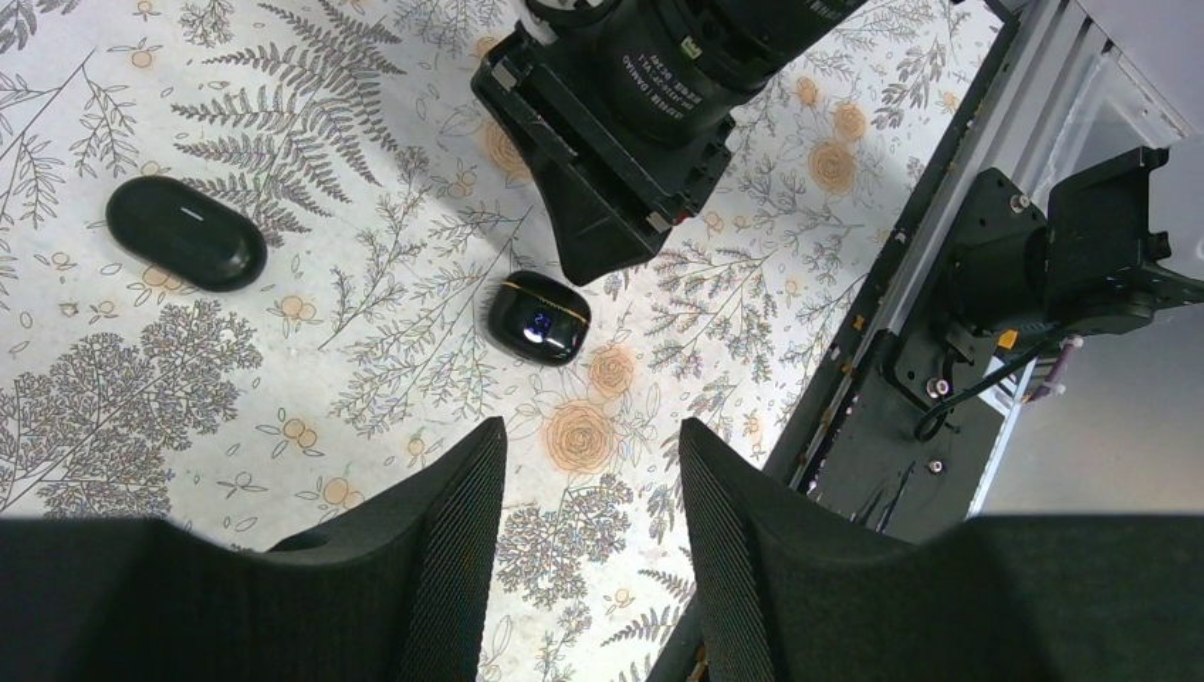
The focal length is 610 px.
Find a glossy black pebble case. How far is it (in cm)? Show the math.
Position in the image: (173, 226)
Opposite edges: (168, 270), (205, 197)
Size in pixels = √((205 − 168)² + (270 − 197)²) = 82 px
Real size ≈ 3.7 cm
Depth = focal length × real size / size in pixels = 610 × 3.7 / 82 = 27.5 cm
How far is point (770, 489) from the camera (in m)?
0.097
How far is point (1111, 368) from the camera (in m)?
0.490
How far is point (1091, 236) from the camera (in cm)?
32.6
